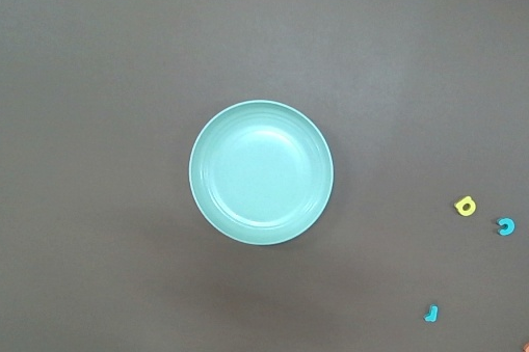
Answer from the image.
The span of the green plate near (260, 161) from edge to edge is 20 centimeters.
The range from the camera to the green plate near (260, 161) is 57 centimeters.
